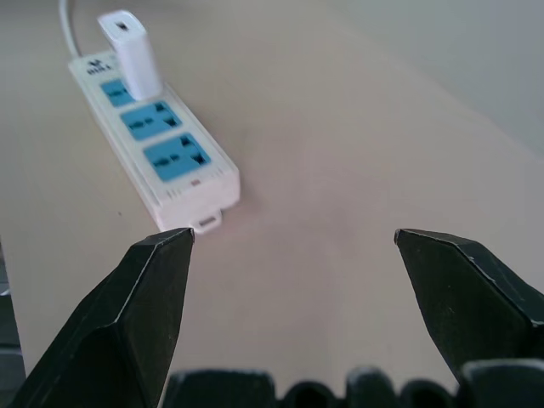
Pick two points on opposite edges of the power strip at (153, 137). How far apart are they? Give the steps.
True size ≈ 6.0 cm
Opposite edges: (118, 158), (193, 115)
Size in the image = √((193 - 118)² + (158 - 115)²) = 86 px
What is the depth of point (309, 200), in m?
0.256
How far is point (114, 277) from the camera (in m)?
0.067
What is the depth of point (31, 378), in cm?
5.2
